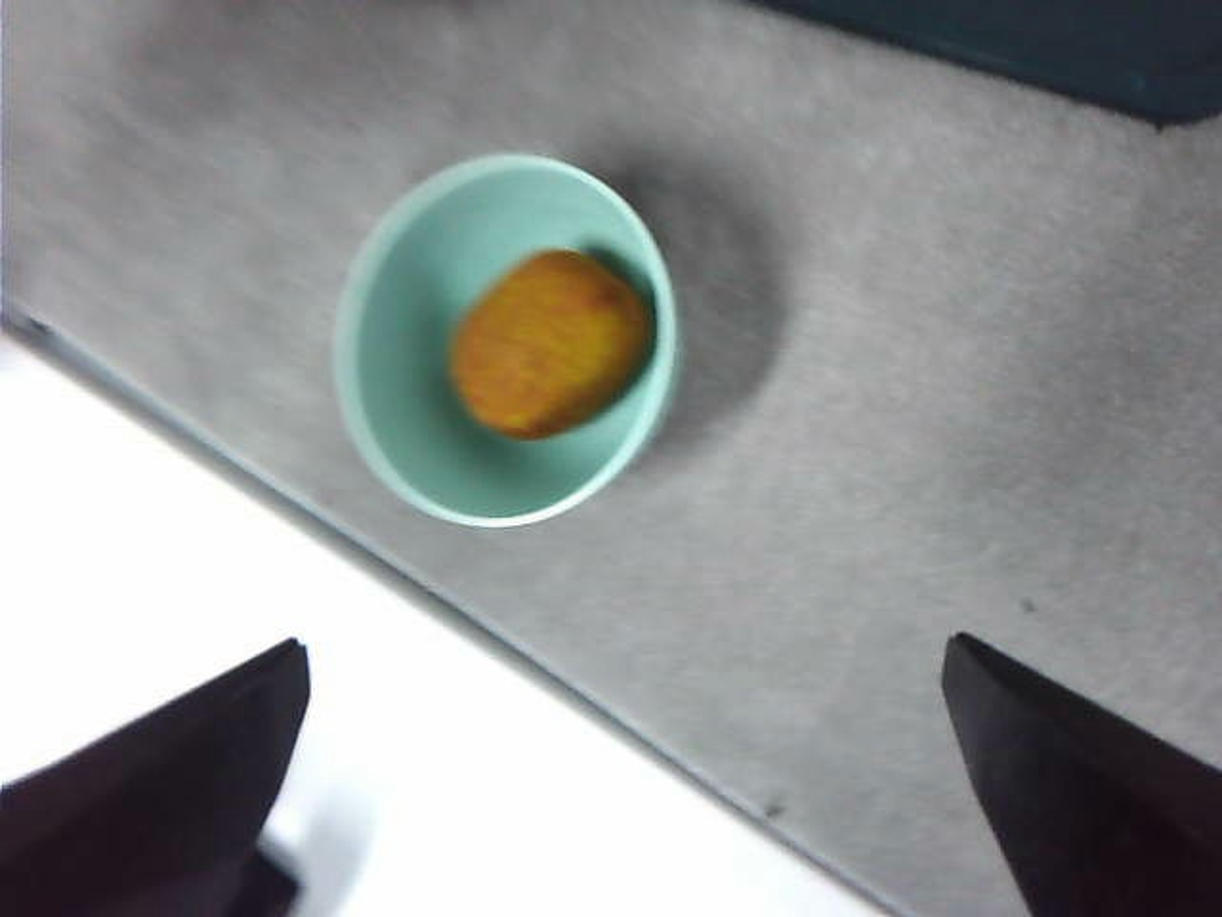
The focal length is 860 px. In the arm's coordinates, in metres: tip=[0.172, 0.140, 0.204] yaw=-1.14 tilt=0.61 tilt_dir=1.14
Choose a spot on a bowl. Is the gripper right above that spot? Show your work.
Bowl: pixel (392, 409)
Where the gripper would land: (848, 586)
Offset right in the picture ≈ -0.149 m
Offset up in the picture ≈ 0.059 m
Picture right, in the arm's axes = (cos(yaw), sin(yaw)) = (cos(-1.14), sin(-1.14)) = (0.418, -0.909)
Picture up, in the arm's axes = (-sin(yaw), cos(yaw)) = (0.909, 0.418)
Move = offset right · picture right + offset up · picture up = -0.149 · (0.418, -0.909) + 0.059 · (0.909, 0.418) = (-0.009, 0.160) m
Goal = tip + move = (0.172, 0.140) + (-0.009, 0.160) = (0.163, 0.300) m
Length of the move = √((-0.009)² + 0.160²) = 0.160 m
Lined up (within 0.02 m)? 0.160 ≥ 0.02, so no
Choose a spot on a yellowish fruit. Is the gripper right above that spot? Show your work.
Yellowish fruit: pixel (550, 342)
Where the gripper would land: (848, 586)
Offset right in the picture ≈ -0.086 m
Offset up in the picture ≈ 0.078 m
Picture right, in the arm's axes = (cos(yaw), sin(yaw)) = (cos(-1.14), sin(-1.14)) = (0.418, -0.909)
Picture up, in the arm's axes = (-sin(yaw), cos(yaw)) = (0.909, 0.418)
Move = offset right · picture right + offset up · picture up = -0.086 · (0.418, -0.909) + 0.078 · (0.909, 0.418) = (0.035, 0.111) m
Goal = tip + move = (0.172, 0.140) + (0.035, 0.111) = (0.207, 0.251) m
Length of the move = √(0.035² + 0.111²) = 0.116 m
Lined up (within 0.02 m)? 0.116 ≥ 0.02, so no
